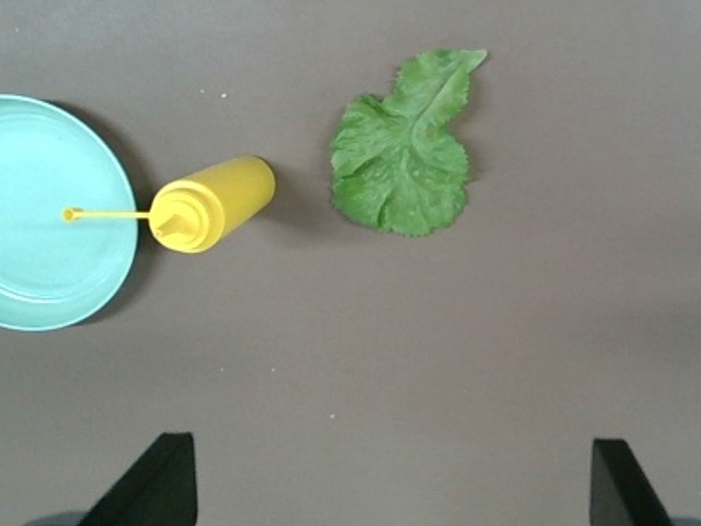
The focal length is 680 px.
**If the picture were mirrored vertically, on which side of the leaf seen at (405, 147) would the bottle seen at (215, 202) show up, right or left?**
Left

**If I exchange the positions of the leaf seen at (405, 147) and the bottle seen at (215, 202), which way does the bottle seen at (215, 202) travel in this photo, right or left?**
Right

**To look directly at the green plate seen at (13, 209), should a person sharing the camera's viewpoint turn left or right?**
Left

